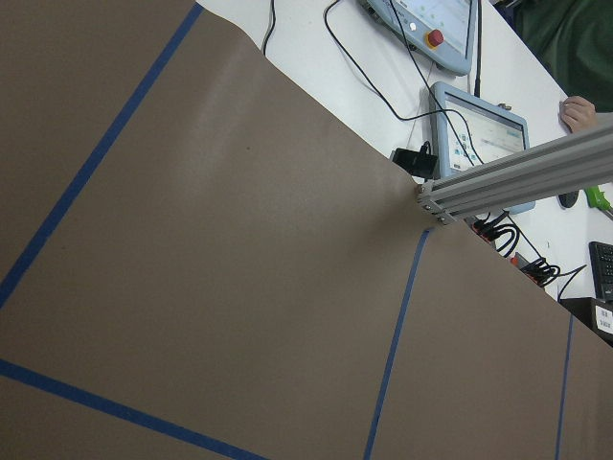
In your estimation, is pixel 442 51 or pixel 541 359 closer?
pixel 541 359

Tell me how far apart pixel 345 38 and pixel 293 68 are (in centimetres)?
14.0

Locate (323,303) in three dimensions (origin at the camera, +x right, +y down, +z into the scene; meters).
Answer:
(0.018, 0.080, 0.505)

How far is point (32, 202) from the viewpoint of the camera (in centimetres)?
36.1

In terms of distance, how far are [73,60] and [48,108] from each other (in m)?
0.05

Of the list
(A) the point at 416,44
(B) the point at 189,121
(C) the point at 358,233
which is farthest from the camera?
(A) the point at 416,44

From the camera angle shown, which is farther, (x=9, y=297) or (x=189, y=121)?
(x=189, y=121)

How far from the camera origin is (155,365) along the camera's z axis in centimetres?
39.2

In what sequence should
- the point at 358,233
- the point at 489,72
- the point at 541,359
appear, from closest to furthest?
the point at 358,233 < the point at 541,359 < the point at 489,72

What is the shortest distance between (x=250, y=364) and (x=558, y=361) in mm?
590

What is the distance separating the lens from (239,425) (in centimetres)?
42.4

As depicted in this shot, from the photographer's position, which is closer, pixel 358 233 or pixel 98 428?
pixel 98 428

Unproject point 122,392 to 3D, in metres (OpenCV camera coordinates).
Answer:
(-0.155, 0.134, 0.373)

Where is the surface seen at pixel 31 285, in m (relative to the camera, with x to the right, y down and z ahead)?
(-0.218, 0.041, 0.350)

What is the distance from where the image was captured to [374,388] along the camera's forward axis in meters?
0.52

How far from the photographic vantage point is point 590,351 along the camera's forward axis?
831mm

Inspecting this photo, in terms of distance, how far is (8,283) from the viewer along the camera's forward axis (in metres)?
0.34

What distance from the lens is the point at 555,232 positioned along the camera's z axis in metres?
1.04

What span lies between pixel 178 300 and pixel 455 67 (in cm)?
73.8

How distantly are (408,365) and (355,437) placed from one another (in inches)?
4.54

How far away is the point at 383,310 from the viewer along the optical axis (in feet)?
1.82

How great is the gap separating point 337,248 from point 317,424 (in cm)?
19.5

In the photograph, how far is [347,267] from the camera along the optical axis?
1.752 ft
